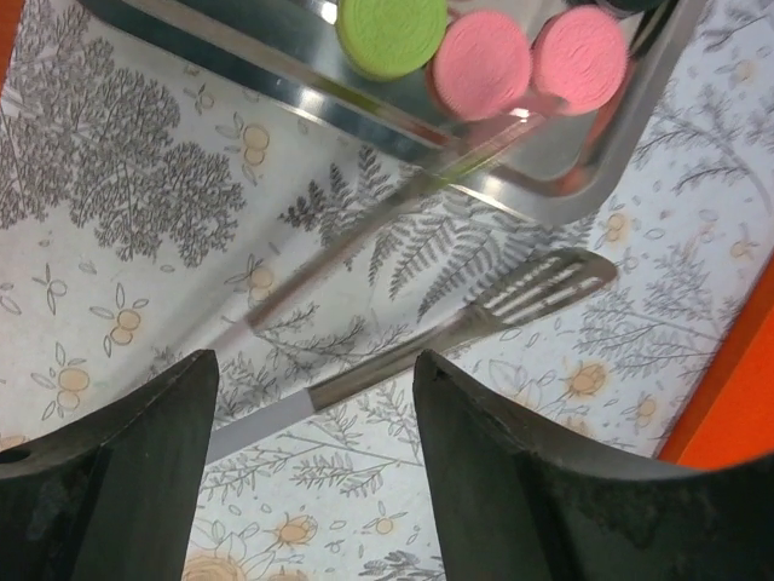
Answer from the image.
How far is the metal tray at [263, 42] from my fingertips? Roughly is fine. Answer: 14 cm
